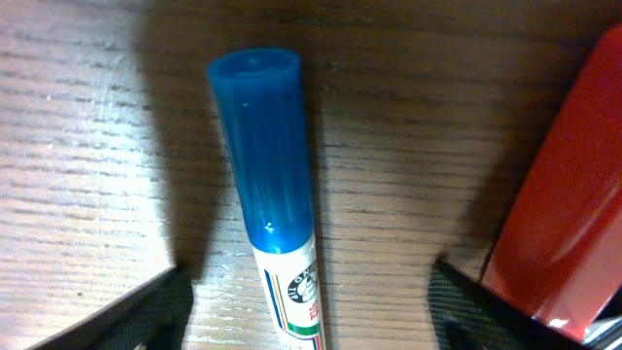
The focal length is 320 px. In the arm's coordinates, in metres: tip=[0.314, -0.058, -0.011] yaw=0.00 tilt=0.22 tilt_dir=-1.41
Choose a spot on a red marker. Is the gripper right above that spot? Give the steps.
Red marker: pixel (571, 209)
Spot straight below the gripper: (307, 289)
Error right in the image: about 0.048 m
Error up in the image: about 0.045 m
Image right, in the arm's axes = (cos(yaw), sin(yaw)) = (cos(0.00), sin(0.00)) = (1.000, 0.000)
Image up, in the arm's axes = (-sin(yaw), cos(yaw)) = (0.000, 1.000)
Move = error right * image right + error up * image up = 0.048 * (1.000, 0.000) + 0.045 * (0.000, 1.000) = (0.048, 0.045) m
Target = tip + move = (0.314, -0.058) + (0.048, 0.045) = (0.362, -0.013) m
Length of the move = sqrt(0.048^2 + 0.045^2) = 0.066 m
Lined up (within 0.02 m)? 0.066 >= 0.02, so no
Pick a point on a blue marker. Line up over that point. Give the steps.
Blue marker: pixel (265, 165)
Spot straight below the gripper: (307, 289)
Error right in the image: about -0.008 m
Error up in the image: about 0.053 m
Image right, in the arm's axes = (cos(yaw), sin(yaw)) = (cos(0.00), sin(0.00)) = (1.000, 0.000)
Image up, in the arm's axes = (-sin(yaw), cos(yaw)) = (0.000, 1.000)
Move = error right * image right + error up * image up = -0.008 * (1.000, 0.000) + 0.053 * (0.000, 1.000) = (-0.008, 0.053) m
Target = tip + move = (0.314, -0.058) + (-0.008, 0.053) = (0.306, -0.005) m
Length of the move = sqrt((-0.008)^2 + 0.053^2) = 0.054 m
Lined up to begin with (within 0.02 m)? 0.054 >= 0.02, so no
